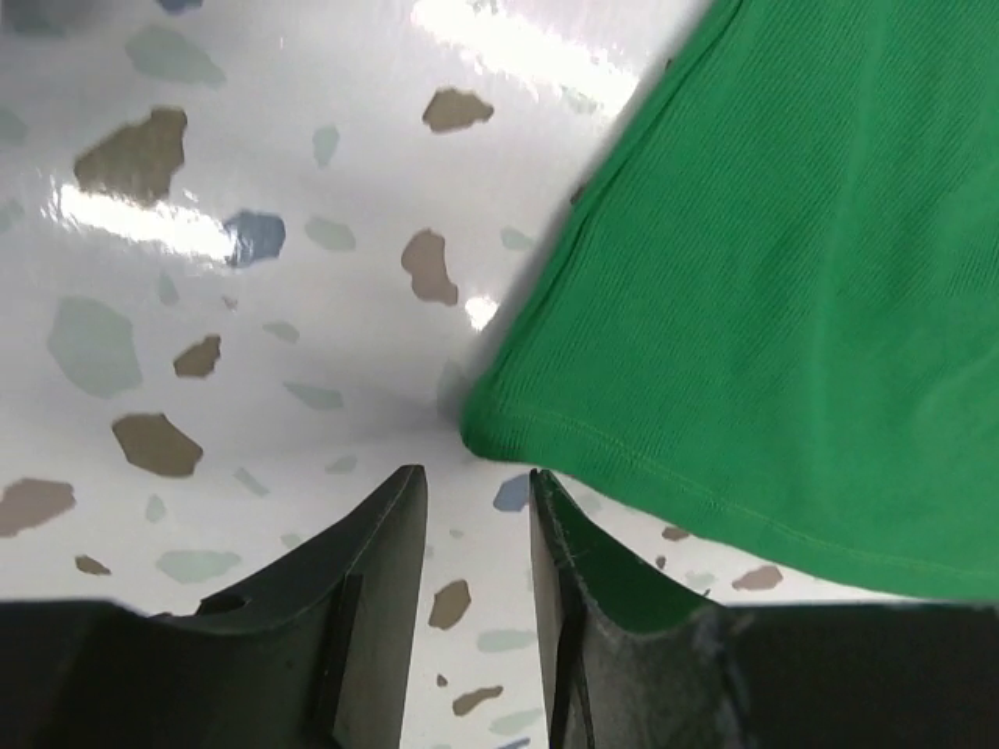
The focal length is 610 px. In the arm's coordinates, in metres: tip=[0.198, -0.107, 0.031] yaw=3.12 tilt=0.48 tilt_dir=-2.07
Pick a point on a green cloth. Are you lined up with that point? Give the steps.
Green cloth: at (751, 347)
Spot straight below the gripper: (461, 440)
Offset right in the picture ≈ 0.085 m
Offset up in the picture ≈ 0.021 m
Picture right, in the arm's axes = (cos(yaw), sin(yaw)) = (cos(3.12), sin(3.12)) = (-1.000, 0.022)
Picture up, in the arm's axes = (-sin(yaw), cos(yaw)) = (-0.022, -1.000)
Move = offset right × picture right + offset up × picture up = 0.085 × (-1.000, 0.022) + 0.021 × (-0.022, -1.000) = (-0.085, -0.019) m
Goal = tip + move = (0.198, -0.107) + (-0.085, -0.019) = (0.113, -0.126) m
Distance to move = √((-0.085)² + (-0.019)²) = 0.087 m
Lined up (within 0.02 m)? 0.087 ≥ 0.02, so no
